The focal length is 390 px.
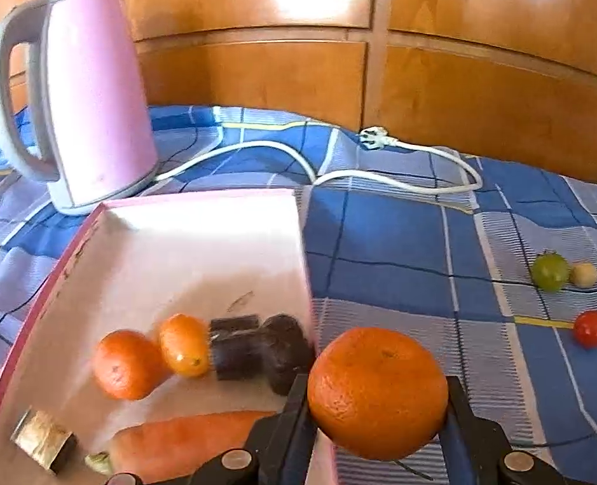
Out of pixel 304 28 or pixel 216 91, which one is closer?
pixel 304 28

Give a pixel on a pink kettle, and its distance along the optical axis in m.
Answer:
(81, 95), 0.330 m

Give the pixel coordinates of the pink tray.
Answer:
(189, 247)

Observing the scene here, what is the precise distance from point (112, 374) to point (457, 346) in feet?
0.68

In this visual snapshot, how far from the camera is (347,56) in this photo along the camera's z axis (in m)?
0.48

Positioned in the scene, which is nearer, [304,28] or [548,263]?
[548,263]

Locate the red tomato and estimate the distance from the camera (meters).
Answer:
(590, 328), 0.214 meters

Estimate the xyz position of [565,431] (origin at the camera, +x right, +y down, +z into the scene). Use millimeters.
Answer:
(150, 108, 166)

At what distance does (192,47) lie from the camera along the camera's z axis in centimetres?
50.2

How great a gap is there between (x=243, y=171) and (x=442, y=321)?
27.6 centimetres

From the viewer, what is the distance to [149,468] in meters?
0.15

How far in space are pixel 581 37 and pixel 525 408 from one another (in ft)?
1.64

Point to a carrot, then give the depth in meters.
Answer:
(182, 444), 0.155 meters

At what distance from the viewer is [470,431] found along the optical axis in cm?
7.8

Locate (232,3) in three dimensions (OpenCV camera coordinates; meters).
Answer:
(-0.105, -0.325, 0.459)

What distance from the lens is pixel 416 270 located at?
0.30 m

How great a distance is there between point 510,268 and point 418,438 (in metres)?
0.27

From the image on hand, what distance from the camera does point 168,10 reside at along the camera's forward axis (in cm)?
47.3

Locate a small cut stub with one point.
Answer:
(42, 441)

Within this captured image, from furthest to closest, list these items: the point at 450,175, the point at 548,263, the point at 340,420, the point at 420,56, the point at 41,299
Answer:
1. the point at 420,56
2. the point at 450,175
3. the point at 548,263
4. the point at 41,299
5. the point at 340,420

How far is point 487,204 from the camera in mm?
380

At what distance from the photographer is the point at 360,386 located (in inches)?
3.62
